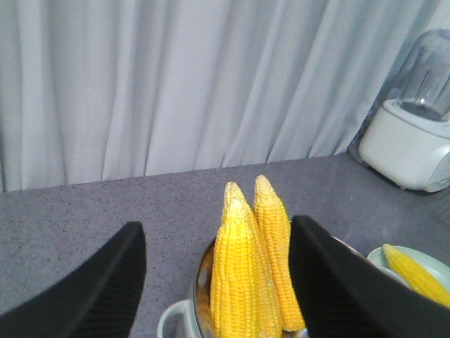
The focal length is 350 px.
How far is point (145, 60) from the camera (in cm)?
57.6
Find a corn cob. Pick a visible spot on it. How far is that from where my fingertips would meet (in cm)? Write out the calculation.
Where the fingertips would meet: at (218, 241), depth ≈ 12.0 cm
Corn cob: at (235, 313), depth ≈ 34.3 cm
Ahead = object depth − fingertip depth = 34.3 − 12.0 = 22.3 cm
Right of the fingertips ≈ 1.7 cm
Down from the fingertips ≈ 12.5 cm
Total distance = √(ahead² + right² + down²) = √(22.3² + 1.7² + 12.5²) = 25.6 cm
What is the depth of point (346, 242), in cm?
67.4
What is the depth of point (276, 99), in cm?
76.1
